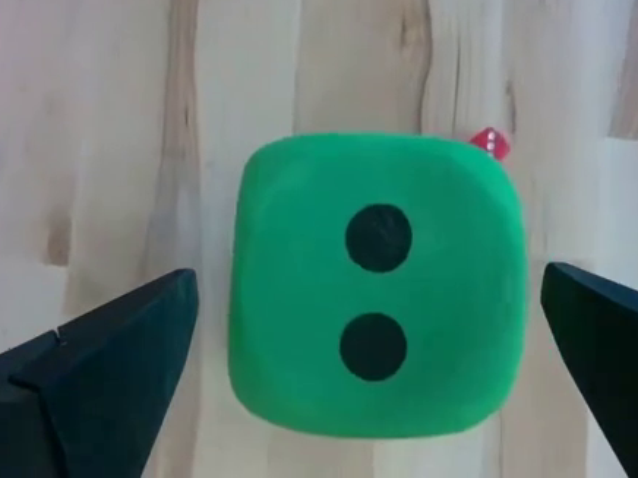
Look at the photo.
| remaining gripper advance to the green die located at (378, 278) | 11 mm |
